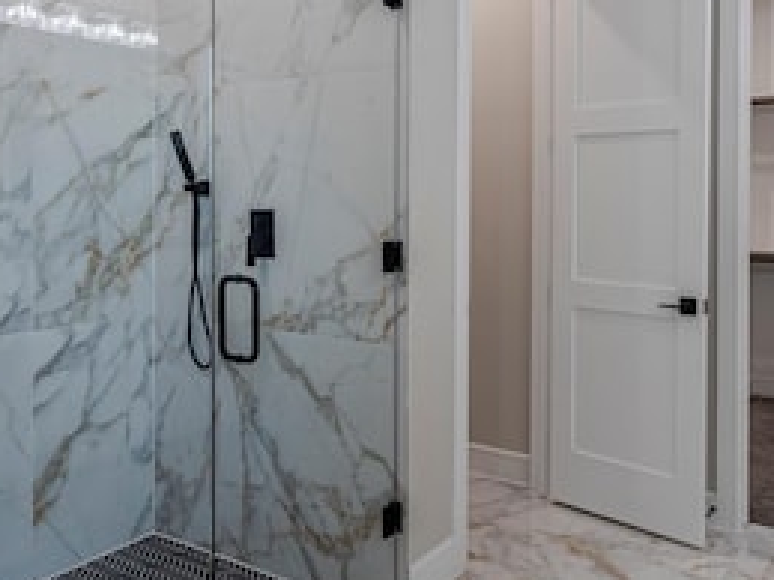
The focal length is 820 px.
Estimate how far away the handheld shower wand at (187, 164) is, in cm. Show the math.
Endpoints: (170, 131), (204, 197)
Real size ~ 27.3 cm
Apparent size = sqrt((204 - 170)**2 + (197 - 131)**2) = 74 px
Depth = focal length * real size / apparent size = 820 * 27.3 / 74 = 302.5 cm
